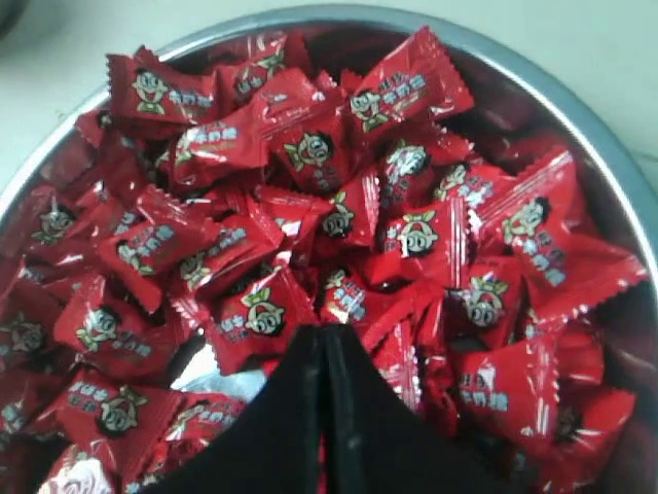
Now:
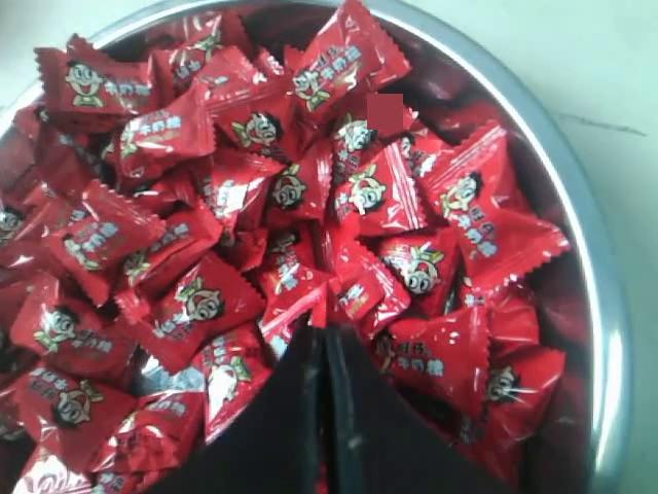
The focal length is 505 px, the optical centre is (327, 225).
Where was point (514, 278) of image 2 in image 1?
[584, 309]
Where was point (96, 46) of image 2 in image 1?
[161, 59]
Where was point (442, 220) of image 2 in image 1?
[505, 248]
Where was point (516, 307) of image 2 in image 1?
[581, 344]
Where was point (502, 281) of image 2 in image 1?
[571, 312]
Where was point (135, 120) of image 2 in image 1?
[192, 130]
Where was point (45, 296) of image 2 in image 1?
[91, 295]
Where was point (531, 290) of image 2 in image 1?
[599, 327]
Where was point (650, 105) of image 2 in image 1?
out of view
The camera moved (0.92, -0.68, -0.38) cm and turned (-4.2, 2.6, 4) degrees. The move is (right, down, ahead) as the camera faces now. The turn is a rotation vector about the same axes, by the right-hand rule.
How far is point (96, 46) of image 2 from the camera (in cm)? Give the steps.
Match in image 1: (161, 59)
Lens distortion: small
With the camera's turn undone = (161, 59) rotated by (4.2, -2.6, -4) degrees = (117, 27)
Disparity in x = 117 - 96 = 21 px
Pixels from centre = 117 - 327 = -210 px
Depth = (focal length * move right - pixels from centre * move ahead) / disparity = (505 * 0.92 - (-210) * (-0.38)) / 21 = (464.6 - 79.8) / 21 = 384.8 / 21 = 18.3 cm
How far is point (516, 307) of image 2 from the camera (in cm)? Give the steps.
Match in image 1: (581, 344)
Lens distortion: small
With the camera's turn undone = (581, 344) rotated by (4.2, -2.6, -4) degrees = (556, 287)
Disparity in x = 556 - 516 = 40 px
Pixels from centre = 556 - 327 = 229 px
Depth = (focal length * move right - pixels from centre * move ahead) / disparity = (505 * 0.92 - 229 * (-0.38)) / 40 = (464.6 - (-87.02)) / 40 = 551.62 / 40 = 13.8 cm
